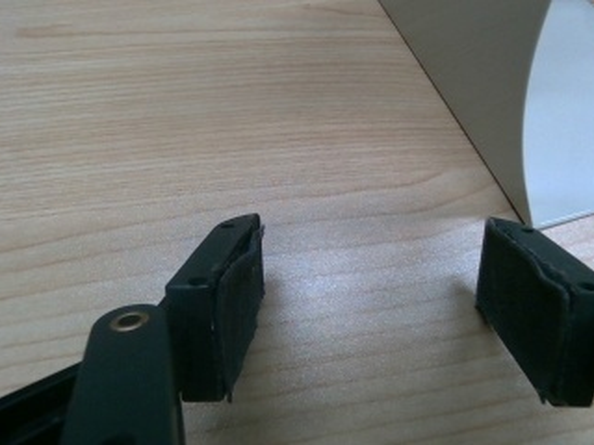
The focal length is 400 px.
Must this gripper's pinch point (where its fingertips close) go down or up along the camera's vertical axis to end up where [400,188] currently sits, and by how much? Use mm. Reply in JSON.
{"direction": "up", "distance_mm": 18}

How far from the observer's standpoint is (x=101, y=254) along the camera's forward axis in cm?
11.8

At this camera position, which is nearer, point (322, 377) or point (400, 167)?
point (322, 377)

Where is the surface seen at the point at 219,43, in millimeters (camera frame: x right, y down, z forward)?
(-30, -71, 163)

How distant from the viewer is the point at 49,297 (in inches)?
4.44

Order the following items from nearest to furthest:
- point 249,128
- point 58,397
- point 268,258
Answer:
point 58,397 → point 268,258 → point 249,128

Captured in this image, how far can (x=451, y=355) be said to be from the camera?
9.7cm

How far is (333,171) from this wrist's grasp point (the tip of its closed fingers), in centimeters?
2.9

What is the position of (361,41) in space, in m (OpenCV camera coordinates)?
(0.026, -0.072, 0.159)

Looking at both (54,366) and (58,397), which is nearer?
(58,397)

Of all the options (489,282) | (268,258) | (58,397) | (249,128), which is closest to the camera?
(58,397)

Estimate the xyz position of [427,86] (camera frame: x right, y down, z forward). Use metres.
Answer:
(0.048, -0.050, 0.144)

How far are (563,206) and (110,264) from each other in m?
0.13

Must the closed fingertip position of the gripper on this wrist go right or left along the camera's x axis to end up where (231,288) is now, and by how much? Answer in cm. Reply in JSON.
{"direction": "left", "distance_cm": 3.1}

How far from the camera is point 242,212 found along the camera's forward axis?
122mm

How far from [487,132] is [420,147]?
0.83 inches

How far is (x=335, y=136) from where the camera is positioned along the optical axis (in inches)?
5.31

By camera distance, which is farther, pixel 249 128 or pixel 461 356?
pixel 249 128

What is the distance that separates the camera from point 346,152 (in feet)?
0.43

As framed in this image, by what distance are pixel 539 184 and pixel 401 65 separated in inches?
2.65

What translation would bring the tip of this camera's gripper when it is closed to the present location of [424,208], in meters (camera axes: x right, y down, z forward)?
(0.019, -0.012, 0.006)

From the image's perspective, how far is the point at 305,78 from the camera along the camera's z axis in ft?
0.49

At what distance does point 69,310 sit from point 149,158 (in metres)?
0.05

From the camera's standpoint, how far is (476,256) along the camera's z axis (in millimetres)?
109

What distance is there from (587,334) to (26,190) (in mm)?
151

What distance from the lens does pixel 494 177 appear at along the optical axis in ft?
0.40
